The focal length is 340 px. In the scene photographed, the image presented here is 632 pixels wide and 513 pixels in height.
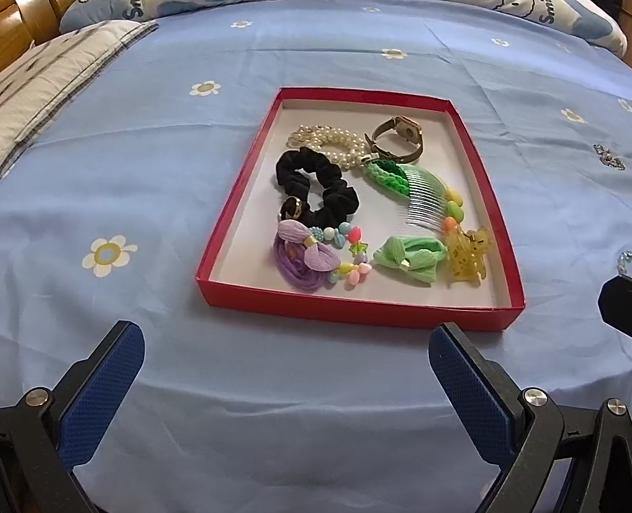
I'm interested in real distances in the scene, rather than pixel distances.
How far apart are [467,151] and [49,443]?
36.3 centimetres

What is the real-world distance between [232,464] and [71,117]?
1.743 feet

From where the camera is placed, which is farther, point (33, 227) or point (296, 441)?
point (33, 227)

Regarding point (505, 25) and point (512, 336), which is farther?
point (505, 25)

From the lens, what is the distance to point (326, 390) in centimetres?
18.5

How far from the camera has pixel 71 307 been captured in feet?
0.68

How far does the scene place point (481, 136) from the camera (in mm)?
356

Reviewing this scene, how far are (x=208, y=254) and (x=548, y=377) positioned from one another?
246 mm

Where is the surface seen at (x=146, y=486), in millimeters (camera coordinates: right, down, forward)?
(-95, 140, 149)

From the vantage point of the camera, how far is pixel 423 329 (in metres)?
0.21

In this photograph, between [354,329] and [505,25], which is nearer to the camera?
[354,329]

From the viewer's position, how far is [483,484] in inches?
6.15

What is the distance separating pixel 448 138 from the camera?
348mm

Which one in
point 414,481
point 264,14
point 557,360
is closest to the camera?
point 414,481

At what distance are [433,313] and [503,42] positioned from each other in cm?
74.9

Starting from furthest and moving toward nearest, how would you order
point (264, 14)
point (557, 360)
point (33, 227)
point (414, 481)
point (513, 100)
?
point (264, 14) → point (513, 100) → point (33, 227) → point (557, 360) → point (414, 481)

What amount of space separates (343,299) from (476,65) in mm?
527

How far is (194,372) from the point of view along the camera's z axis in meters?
0.19

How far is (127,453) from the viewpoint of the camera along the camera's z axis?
0.517 ft

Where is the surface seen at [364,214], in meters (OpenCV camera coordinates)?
(0.039, -0.034, 0.275)

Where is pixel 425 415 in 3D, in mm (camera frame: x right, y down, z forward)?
(63, 89, 170)

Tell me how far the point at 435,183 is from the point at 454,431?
198 mm

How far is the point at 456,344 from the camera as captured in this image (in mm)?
94
